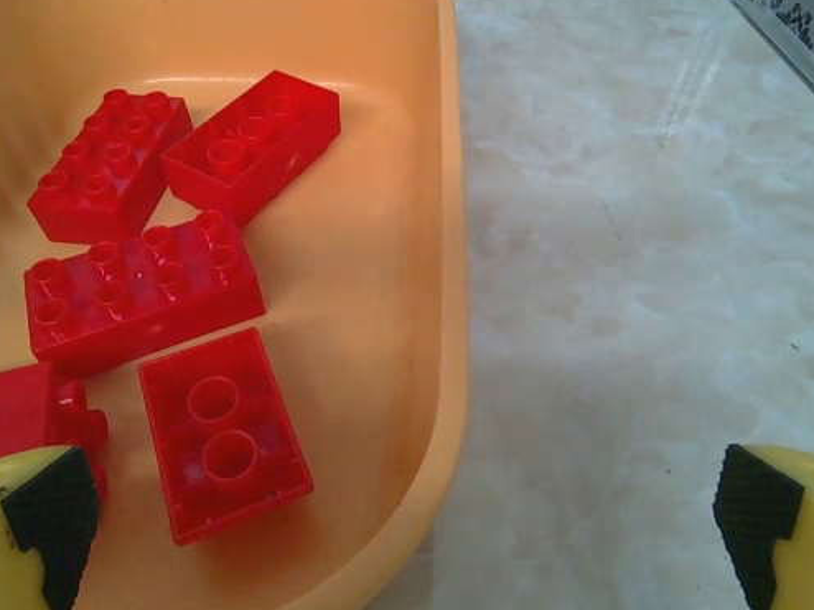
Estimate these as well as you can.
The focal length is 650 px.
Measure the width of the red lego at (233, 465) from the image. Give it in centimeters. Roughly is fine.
3 cm
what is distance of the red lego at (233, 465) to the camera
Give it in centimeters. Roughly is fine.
15 cm
